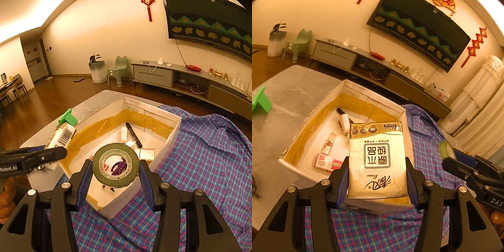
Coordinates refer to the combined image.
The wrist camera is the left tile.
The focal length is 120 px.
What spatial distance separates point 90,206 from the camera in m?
0.22

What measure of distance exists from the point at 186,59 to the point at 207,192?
5.585ft

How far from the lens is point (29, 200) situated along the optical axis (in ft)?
0.15

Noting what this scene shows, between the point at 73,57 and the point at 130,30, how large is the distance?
1998mm

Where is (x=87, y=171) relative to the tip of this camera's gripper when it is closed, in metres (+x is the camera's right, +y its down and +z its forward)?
(-0.023, -0.003, -0.033)

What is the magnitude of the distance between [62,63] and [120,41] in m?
2.61

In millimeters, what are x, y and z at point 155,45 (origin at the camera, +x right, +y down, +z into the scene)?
(477, -1226, 1486)

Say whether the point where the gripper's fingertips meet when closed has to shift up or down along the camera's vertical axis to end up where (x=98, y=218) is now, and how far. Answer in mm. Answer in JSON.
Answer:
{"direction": "down", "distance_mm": 164}

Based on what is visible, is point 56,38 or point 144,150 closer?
point 144,150

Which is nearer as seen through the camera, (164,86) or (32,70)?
(164,86)

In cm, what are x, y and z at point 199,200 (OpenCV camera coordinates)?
(5.0, 4.7, 5.5)

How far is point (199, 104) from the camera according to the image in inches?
56.50

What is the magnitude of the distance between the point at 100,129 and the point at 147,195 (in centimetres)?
33.5

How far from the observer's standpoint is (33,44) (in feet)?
10.21

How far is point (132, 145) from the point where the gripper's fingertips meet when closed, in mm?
245

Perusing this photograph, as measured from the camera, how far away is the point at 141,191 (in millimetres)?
276

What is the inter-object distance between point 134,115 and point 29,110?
2518 mm

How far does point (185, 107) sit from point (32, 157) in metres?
1.59

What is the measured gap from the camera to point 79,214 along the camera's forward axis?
0.740 ft

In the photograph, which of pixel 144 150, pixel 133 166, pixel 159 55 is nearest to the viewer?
pixel 133 166

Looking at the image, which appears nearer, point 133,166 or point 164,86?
point 133,166

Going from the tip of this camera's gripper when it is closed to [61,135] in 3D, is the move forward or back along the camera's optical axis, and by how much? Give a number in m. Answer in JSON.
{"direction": "forward", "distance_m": 0.026}

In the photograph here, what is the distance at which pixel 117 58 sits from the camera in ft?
6.44

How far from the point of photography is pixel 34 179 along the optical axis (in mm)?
302

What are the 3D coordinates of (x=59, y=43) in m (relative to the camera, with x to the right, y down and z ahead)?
(-2.075, -2.739, 2.707)

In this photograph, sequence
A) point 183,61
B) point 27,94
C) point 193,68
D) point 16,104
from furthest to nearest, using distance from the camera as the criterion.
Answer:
point 27,94, point 16,104, point 183,61, point 193,68

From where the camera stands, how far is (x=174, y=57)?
4.718ft
